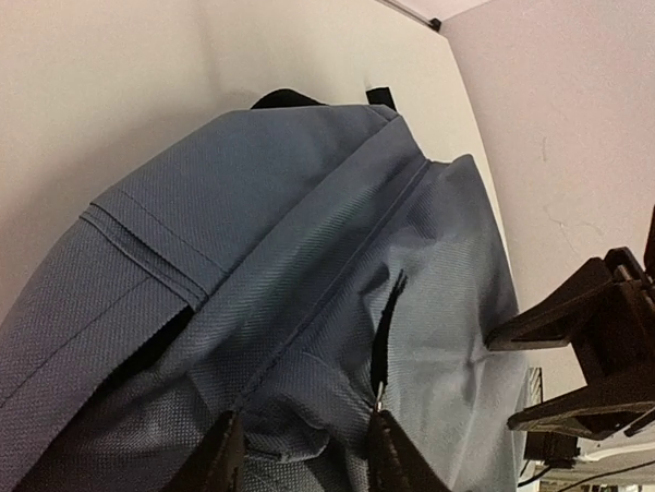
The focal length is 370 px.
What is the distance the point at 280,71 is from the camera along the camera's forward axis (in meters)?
0.278

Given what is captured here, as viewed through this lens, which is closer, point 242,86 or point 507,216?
point 242,86

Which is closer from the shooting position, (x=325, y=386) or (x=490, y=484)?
(x=325, y=386)

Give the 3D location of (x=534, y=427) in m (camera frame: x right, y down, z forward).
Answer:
(0.107, 0.093, 0.155)

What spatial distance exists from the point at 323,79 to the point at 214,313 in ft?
0.891

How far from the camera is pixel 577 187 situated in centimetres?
56.5

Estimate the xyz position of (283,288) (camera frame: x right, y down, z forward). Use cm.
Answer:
(-1.4, 1.4, 12.2)

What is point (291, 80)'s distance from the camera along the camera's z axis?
0.285 m

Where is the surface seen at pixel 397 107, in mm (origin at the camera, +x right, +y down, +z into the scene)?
(82, -160, 407)

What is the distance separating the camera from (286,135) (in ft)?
0.512

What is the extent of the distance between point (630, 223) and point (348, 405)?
0.682m

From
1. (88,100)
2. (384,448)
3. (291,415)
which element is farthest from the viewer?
(88,100)

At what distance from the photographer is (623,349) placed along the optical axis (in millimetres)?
155

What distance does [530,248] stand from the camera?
0.649m

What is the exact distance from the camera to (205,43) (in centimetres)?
22.6

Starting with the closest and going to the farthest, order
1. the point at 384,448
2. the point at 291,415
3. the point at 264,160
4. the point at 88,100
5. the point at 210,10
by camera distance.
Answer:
the point at 384,448, the point at 291,415, the point at 264,160, the point at 88,100, the point at 210,10

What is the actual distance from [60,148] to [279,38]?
20.6cm

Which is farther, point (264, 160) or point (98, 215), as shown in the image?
point (264, 160)

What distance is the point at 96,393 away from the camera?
90mm

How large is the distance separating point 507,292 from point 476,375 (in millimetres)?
52

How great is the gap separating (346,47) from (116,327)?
14.12 inches

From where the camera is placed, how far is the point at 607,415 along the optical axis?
0.152 meters

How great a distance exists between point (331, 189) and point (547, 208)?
2.044 ft
